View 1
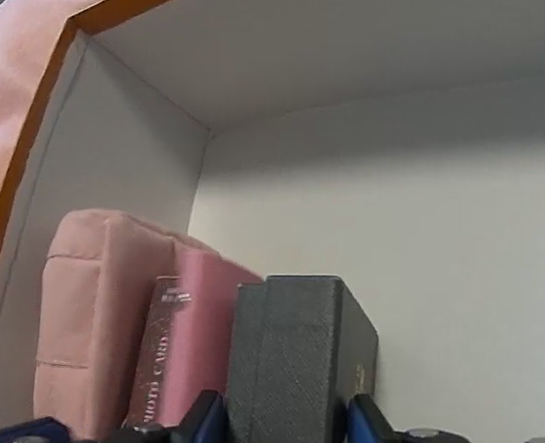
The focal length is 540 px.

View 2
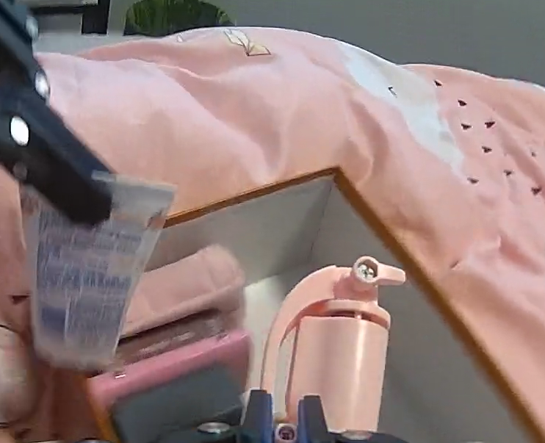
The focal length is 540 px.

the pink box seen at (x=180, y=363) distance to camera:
31 cm
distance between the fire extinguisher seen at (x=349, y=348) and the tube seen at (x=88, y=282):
10 cm
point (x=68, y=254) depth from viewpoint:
18 cm
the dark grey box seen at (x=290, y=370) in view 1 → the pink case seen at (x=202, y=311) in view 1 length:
6 cm
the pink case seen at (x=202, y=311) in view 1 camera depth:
19 cm
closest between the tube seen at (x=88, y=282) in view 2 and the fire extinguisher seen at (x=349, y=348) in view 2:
the fire extinguisher
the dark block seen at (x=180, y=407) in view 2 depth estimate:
29 cm
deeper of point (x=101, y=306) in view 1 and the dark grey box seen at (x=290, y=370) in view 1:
point (x=101, y=306) in view 1
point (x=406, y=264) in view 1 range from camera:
21 cm
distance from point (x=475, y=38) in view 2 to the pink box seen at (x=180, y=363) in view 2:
166 cm
